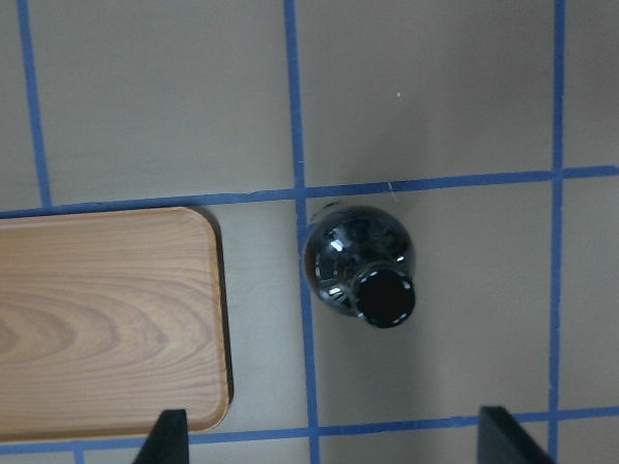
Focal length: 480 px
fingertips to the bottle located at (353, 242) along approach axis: 13.4 cm
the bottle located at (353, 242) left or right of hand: Right
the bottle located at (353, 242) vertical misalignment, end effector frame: Up by 4.8 cm
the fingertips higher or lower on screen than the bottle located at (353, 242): Lower
